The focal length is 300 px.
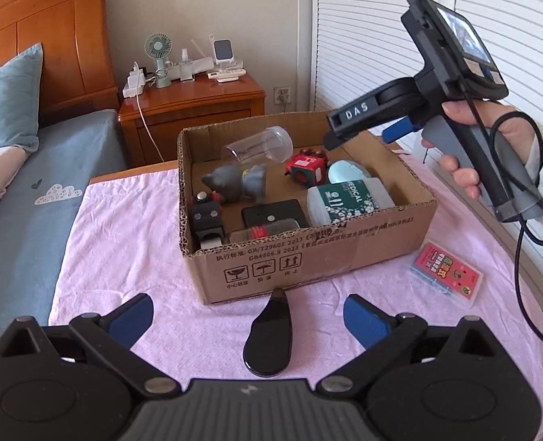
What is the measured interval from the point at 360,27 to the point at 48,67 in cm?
109.4

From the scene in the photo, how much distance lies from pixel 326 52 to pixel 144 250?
1120 mm

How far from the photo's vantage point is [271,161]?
43.8 cm

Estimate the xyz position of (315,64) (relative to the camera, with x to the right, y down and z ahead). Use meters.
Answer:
(0.210, -0.698, 1.211)

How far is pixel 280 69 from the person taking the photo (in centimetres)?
125.0

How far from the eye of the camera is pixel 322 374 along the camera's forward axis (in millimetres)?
226

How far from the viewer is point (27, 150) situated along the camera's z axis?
25.89 inches

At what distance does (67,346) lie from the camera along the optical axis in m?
0.07

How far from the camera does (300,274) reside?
0.912 ft

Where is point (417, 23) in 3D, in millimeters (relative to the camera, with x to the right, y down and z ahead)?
(112, -146, 168)

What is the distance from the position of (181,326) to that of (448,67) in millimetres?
302

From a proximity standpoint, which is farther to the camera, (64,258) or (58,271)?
(58,271)

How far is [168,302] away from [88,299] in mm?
94

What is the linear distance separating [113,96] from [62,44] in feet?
0.98

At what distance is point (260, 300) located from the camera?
0.921ft

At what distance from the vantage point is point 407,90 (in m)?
0.19

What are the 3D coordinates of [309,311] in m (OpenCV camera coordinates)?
(0.037, 0.085, 0.271)

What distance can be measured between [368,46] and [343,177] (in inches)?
28.40

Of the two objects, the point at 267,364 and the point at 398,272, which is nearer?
the point at 267,364

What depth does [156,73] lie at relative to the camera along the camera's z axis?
3.102 ft

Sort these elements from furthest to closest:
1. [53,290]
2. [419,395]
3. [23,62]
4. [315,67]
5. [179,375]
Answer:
[315,67]
[23,62]
[53,290]
[179,375]
[419,395]

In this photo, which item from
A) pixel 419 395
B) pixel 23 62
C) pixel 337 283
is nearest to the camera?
pixel 419 395
